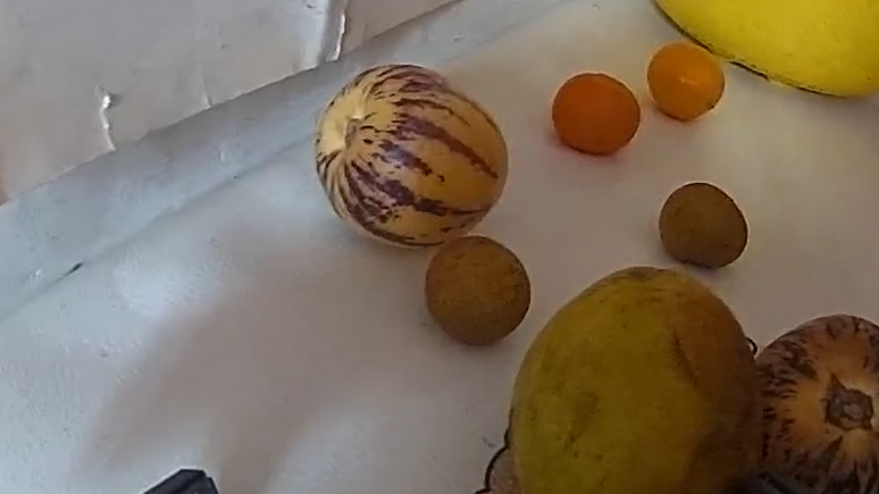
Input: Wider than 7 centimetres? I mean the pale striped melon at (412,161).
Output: Nope.
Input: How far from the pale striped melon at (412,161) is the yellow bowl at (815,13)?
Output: 26.8 centimetres.
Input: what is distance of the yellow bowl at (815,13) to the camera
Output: 38.0 centimetres.
